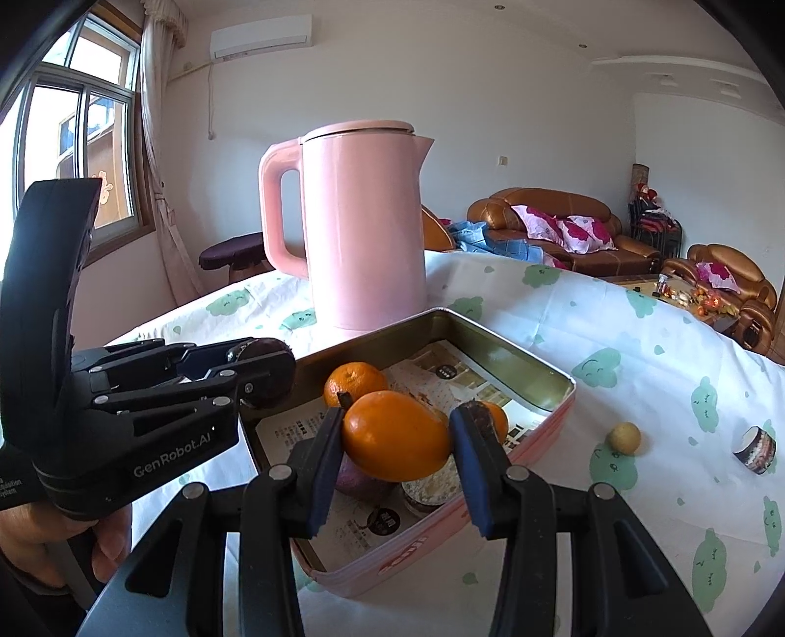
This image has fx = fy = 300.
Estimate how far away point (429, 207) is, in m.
2.387
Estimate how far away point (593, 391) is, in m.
0.234
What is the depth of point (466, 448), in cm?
9.3
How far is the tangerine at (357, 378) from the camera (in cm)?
21.6
